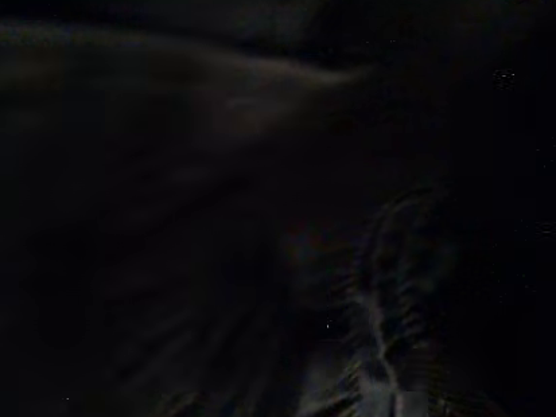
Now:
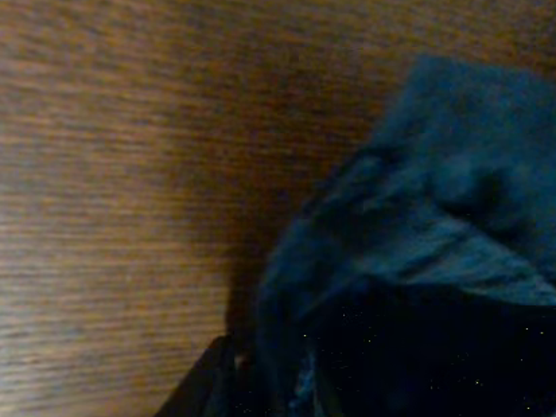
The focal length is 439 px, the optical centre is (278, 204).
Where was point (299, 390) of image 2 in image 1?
on the gripper
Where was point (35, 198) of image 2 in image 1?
out of view
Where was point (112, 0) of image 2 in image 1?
out of view
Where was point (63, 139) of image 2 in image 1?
out of view
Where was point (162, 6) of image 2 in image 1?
out of view
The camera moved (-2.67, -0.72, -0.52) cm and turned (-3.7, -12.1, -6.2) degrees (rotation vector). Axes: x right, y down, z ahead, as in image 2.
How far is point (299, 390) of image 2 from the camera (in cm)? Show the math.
Same point in image 1: it moves with the camera, so can't triangulate
Estimated depth: about 6.8 cm
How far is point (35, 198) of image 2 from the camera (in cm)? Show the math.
Same point in image 1: out of view, so can't triangulate
Estimated depth: about 7.4 cm
